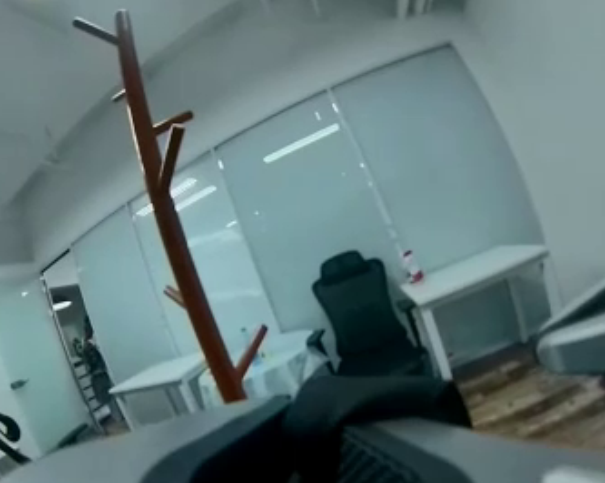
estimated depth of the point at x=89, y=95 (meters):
2.1
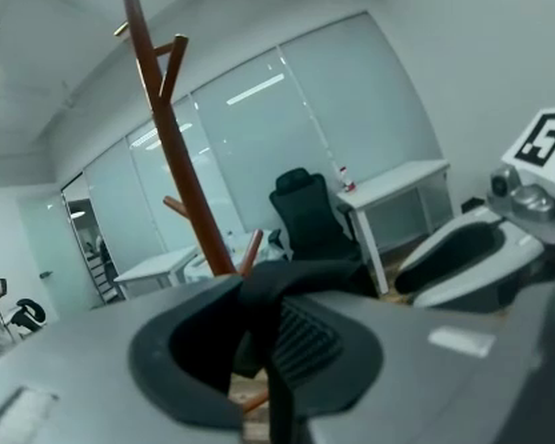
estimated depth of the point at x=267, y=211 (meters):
2.1
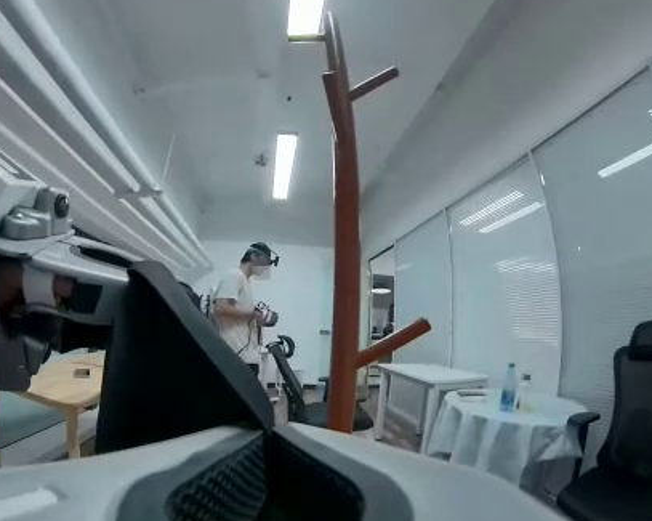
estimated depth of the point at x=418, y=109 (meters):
2.6
